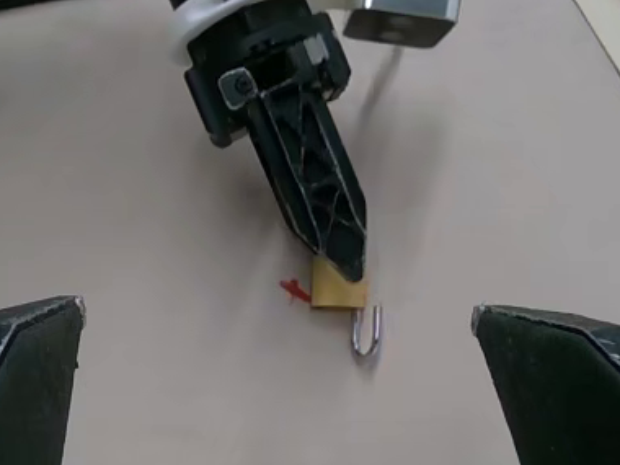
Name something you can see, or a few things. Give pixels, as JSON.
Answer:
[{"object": "padlock", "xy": [336, 284]}]

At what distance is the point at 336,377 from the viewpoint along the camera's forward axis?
26.0cm

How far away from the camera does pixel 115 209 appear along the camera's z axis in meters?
0.287

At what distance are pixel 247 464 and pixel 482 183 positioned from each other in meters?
0.182

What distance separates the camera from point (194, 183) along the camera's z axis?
0.984 feet

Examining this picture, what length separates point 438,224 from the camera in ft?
1.023

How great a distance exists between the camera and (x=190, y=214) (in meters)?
0.290

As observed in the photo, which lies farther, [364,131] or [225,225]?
[364,131]

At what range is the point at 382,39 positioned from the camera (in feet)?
0.904

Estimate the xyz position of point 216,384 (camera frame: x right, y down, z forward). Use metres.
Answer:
(-0.037, 0.060, 0.250)

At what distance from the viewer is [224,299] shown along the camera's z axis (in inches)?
10.66

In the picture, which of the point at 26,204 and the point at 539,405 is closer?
the point at 539,405

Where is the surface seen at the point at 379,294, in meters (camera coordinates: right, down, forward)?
(0.030, 0.027, 0.285)

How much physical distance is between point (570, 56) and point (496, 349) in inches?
13.52

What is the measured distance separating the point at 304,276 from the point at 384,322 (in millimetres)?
39

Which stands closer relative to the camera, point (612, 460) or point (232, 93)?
point (612, 460)

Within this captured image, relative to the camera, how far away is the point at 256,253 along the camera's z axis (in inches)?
11.23

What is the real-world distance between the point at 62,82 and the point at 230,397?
0.186 m
